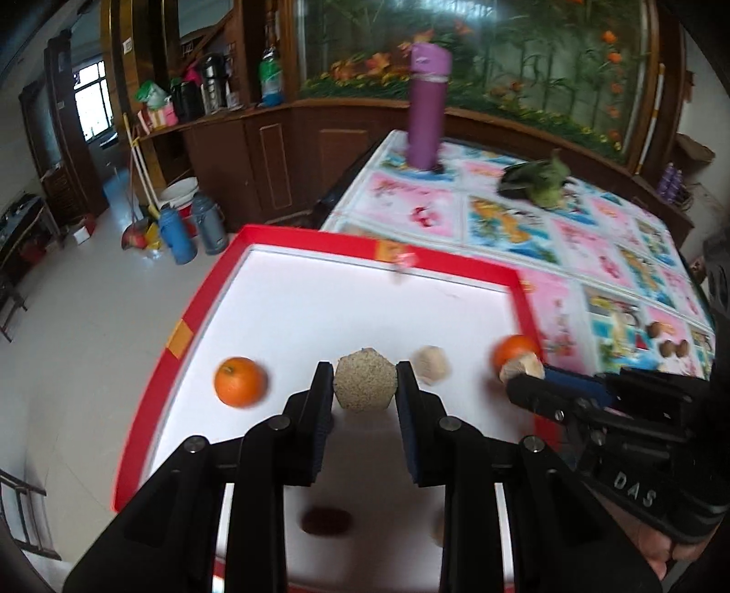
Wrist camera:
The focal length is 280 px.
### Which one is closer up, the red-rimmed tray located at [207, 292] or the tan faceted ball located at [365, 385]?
the tan faceted ball

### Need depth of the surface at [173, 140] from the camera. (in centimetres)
130.0 cm

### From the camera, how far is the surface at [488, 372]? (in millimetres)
185 mm

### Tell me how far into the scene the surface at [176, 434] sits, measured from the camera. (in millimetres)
138 mm

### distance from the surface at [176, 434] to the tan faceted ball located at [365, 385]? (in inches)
5.4 in

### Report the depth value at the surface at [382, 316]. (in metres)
0.213 m

